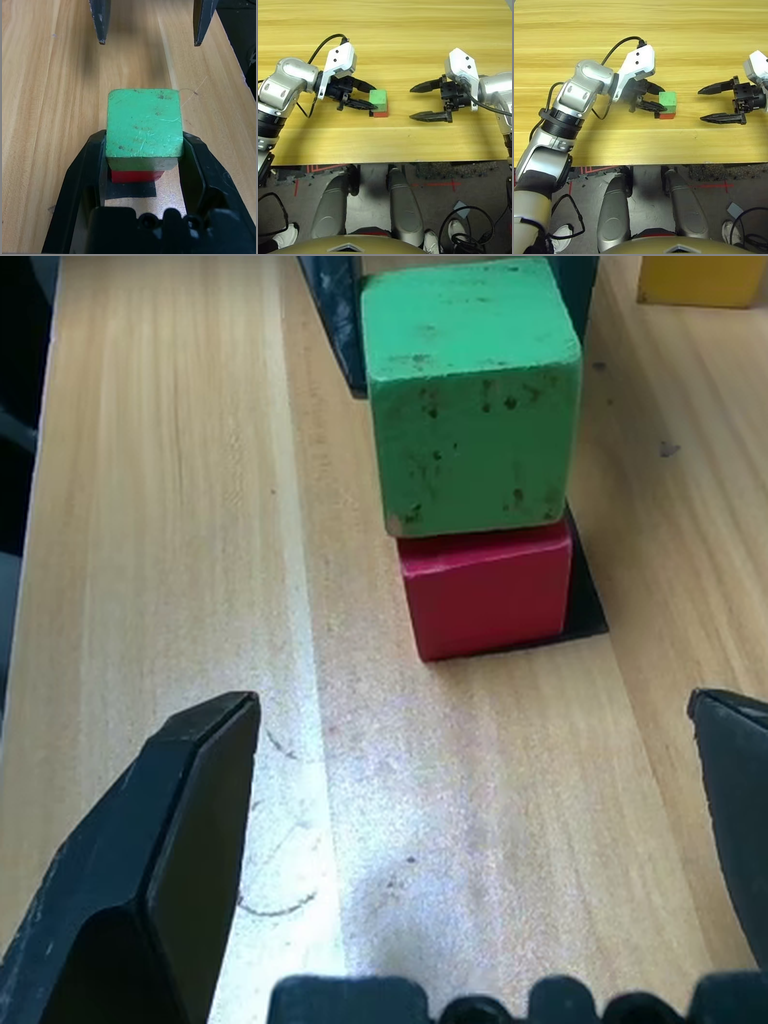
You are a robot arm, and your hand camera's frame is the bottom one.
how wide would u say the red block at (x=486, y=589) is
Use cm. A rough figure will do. 4 centimetres
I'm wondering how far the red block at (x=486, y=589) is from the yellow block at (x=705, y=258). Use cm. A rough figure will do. 15 centimetres
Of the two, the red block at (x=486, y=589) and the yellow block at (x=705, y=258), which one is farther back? the yellow block
